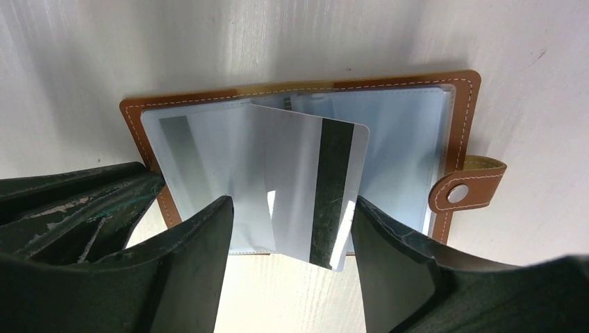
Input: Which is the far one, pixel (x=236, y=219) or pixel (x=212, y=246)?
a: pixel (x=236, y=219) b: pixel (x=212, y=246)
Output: a: pixel (x=236, y=219)
